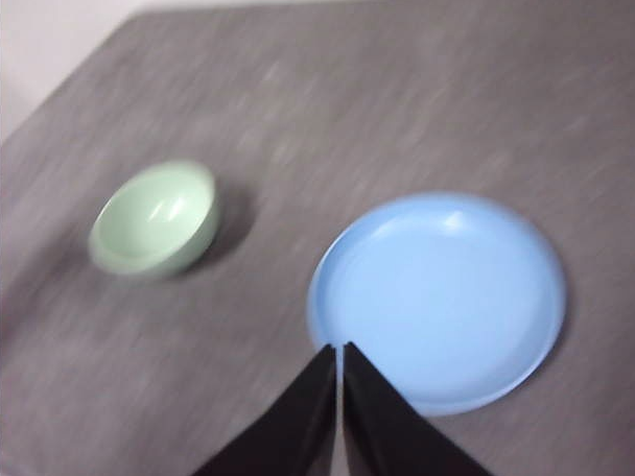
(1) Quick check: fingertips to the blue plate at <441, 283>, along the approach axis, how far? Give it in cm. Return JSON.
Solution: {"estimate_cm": 27.2}
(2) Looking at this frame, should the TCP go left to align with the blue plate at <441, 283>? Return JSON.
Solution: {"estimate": false}
